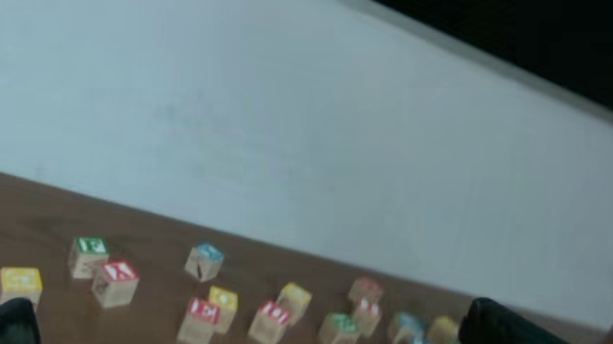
What's the fingertip-to-target distance if the target is the block at x=115, y=283 in cm?
Answer:
36.1
Measured only along the gripper's pointing direction, how far away from the fingertips is the cube at x=201, y=320 in cm?
Answer:
24.5
Do I correct left or right to get aligned with the cube at x=201, y=320?
Answer:
left
